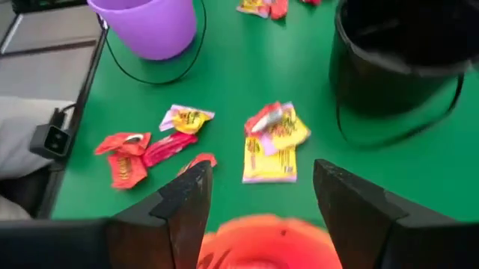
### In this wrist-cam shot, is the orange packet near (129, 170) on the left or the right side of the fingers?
left

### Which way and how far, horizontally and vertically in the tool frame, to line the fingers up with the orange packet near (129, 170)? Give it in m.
left 0.180, then down 0.129

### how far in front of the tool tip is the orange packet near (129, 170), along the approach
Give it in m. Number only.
0.232

